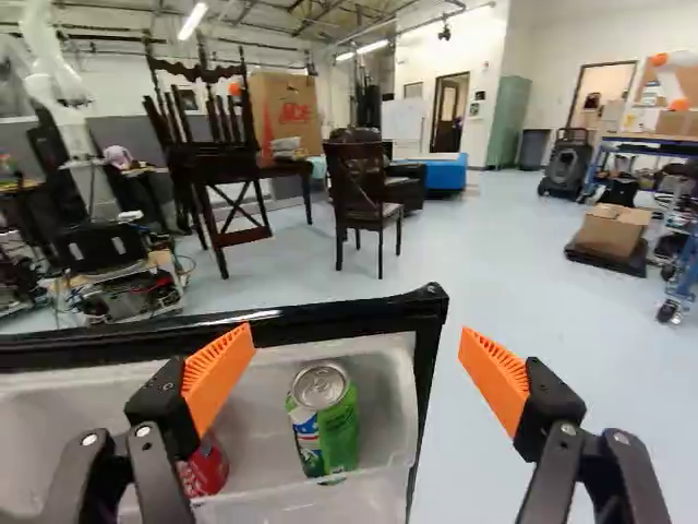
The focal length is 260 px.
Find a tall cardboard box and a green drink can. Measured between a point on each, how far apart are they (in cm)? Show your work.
Tall cardboard box: at (285, 100), depth ≈ 211.6 cm
Green drink can: at (321, 399), depth ≈ 22.6 cm
Gap in the image plane ≈ 161.2 cm
Depth gap = 211.6 − 22.6 = 189.0 cm
Total distance = √(gap in the image plane² + depth gap²) = √(161.2² + 189.0²) = 248.4 cm
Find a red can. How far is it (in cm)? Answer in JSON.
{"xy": [204, 472], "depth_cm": 23.9}
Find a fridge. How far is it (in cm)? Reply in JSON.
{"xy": [69, 381], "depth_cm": 22.2}
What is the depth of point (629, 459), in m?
0.089
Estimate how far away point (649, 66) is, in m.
4.343
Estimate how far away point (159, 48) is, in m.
5.546
